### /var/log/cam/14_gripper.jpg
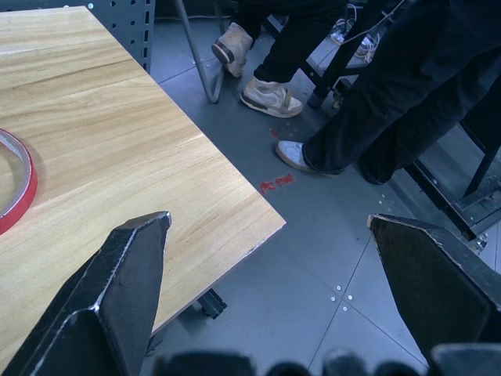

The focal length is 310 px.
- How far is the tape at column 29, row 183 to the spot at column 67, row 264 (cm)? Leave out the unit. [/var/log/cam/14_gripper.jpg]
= 6.4
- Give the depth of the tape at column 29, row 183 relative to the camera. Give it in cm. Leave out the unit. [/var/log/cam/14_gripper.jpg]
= 21.2
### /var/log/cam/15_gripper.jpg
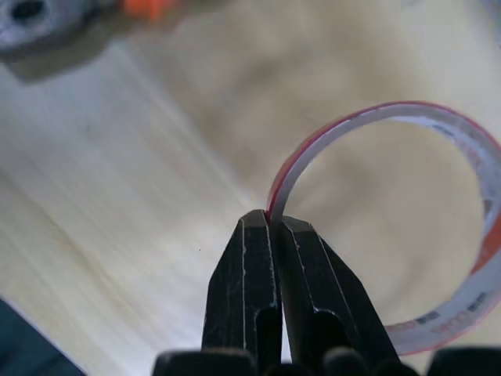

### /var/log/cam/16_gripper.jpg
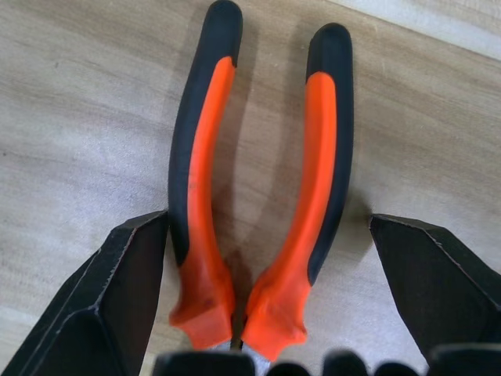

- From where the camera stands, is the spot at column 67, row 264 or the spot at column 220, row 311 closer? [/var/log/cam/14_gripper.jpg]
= spot at column 67, row 264
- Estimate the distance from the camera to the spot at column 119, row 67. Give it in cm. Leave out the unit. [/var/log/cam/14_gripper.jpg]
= 31.4
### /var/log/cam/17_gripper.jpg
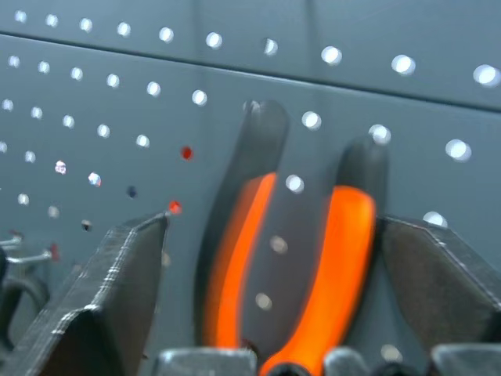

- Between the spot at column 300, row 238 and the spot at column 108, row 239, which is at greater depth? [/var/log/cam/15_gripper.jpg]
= spot at column 108, row 239
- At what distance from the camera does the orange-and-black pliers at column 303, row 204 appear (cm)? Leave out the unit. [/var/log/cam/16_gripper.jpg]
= 9.2
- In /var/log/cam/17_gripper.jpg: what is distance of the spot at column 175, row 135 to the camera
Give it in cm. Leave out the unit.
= 13.8
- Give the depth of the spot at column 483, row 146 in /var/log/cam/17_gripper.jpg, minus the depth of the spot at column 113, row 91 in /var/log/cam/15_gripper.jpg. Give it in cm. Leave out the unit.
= -4.6
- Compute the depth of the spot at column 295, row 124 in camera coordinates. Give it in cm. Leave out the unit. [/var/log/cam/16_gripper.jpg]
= 10.6
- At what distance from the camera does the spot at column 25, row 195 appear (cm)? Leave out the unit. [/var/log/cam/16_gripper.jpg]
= 10.3
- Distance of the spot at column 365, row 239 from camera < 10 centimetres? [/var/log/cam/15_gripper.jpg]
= No.
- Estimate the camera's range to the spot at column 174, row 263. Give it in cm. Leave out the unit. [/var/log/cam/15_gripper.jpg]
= 15.7
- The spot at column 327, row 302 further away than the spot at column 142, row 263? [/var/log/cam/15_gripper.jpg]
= No.
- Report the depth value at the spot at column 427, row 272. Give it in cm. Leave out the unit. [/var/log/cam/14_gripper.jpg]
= 7.5
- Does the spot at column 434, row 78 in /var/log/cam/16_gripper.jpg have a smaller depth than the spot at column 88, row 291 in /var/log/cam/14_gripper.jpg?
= No.
